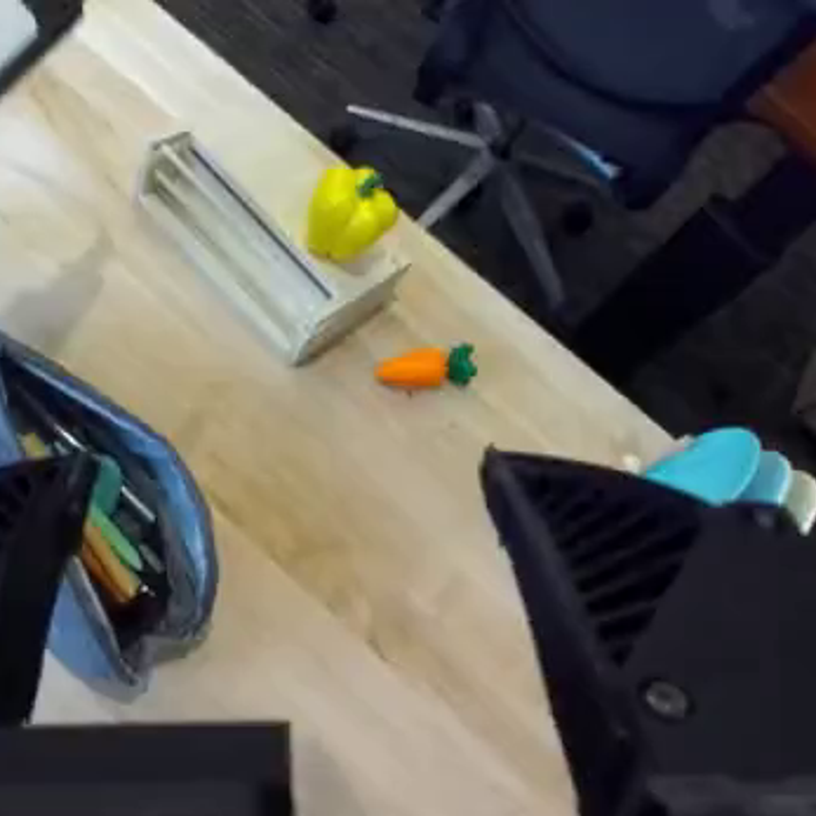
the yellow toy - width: 6.2cm
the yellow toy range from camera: 57.4cm
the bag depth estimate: 47.7cm
